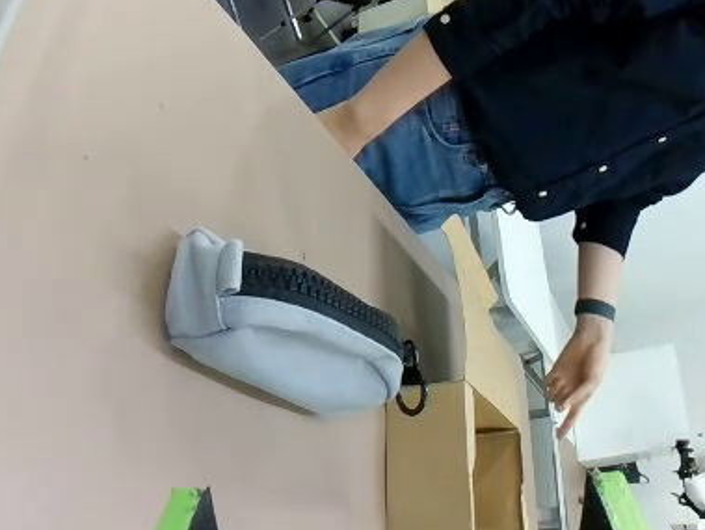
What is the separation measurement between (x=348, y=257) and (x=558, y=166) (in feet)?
1.094

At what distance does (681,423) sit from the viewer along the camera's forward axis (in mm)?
2212

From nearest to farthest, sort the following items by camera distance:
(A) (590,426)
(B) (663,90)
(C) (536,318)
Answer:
(B) (663,90), (C) (536,318), (A) (590,426)

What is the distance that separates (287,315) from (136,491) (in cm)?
13.3

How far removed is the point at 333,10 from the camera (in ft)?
9.522

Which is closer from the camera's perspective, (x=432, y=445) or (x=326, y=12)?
(x=432, y=445)

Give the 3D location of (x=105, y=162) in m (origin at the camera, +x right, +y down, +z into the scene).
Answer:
(-0.147, -0.062, 0.380)

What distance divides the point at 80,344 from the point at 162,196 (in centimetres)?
12.7

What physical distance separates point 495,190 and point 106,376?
26.71 inches

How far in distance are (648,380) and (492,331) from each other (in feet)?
6.028

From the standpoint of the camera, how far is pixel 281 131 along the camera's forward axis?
59.7cm

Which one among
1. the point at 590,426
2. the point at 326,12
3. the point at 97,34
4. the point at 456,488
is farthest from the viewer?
the point at 326,12

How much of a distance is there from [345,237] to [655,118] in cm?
41.9

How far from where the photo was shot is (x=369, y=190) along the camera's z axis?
0.758m

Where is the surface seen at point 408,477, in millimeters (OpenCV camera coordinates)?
(54, 203, 624)

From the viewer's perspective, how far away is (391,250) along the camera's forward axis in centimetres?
78.3

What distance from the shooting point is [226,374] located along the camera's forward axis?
0.442 meters

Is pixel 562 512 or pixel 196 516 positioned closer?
pixel 196 516

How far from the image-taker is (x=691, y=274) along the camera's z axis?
316.7 cm

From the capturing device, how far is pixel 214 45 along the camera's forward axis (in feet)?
1.705

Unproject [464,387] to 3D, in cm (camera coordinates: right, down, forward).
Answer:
(10.8, 11.9, 64.0)

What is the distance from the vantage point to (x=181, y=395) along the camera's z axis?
399mm

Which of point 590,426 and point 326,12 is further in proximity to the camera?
point 326,12
